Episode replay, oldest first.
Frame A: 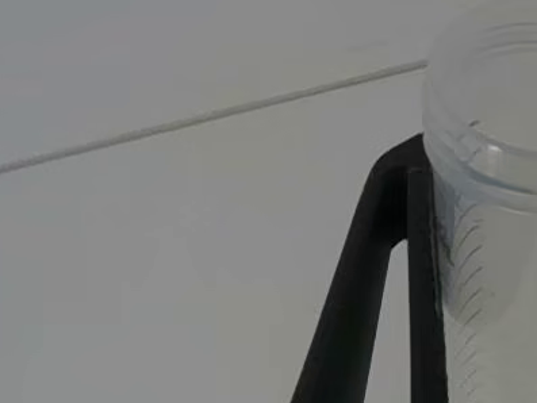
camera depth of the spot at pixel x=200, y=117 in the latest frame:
469 millimetres.
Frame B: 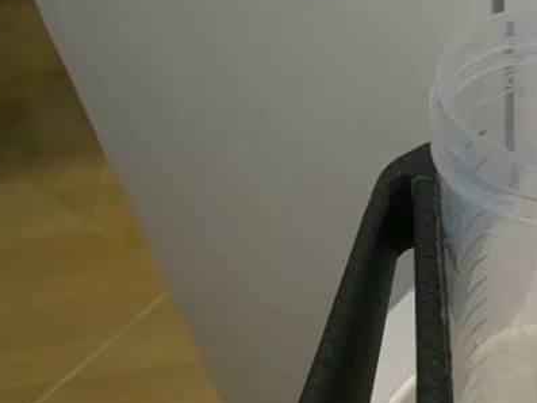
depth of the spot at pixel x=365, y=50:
440 millimetres.
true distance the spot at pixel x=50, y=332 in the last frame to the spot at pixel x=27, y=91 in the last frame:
673 millimetres.
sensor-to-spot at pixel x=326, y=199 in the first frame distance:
420 millimetres.
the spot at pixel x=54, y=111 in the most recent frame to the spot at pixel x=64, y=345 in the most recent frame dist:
608 millimetres.
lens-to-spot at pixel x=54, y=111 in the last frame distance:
1830 millimetres.
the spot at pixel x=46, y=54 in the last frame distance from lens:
1999 millimetres.
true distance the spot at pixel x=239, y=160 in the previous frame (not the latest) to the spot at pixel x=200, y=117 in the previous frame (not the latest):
37 millimetres.
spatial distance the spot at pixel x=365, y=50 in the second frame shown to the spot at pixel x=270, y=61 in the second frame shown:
92 millimetres.
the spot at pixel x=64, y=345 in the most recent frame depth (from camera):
1374 millimetres.
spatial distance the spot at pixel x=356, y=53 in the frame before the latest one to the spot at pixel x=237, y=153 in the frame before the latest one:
78 millimetres.
